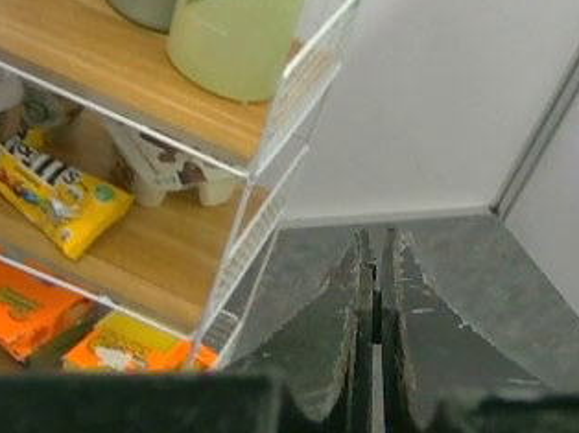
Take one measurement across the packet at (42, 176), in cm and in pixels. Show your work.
Actual size ≈ 10.6 cm
Edge pixels: (5, 143), (104, 231)
Size in the image = sqrt((104 - 5)^2 + (231 - 143)^2) = 132 px
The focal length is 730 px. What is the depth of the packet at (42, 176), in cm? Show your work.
Depth = focal length * actual size / size in the image = 730 * 10.6 / 132 = 58.6 cm
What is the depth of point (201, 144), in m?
0.44
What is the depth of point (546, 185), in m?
1.23
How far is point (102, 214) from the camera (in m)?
0.55
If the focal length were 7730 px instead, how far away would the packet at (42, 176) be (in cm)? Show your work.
Depth = focal length * actual size / size in the image = 7730 * 10.6 / 132 = 620.7 cm
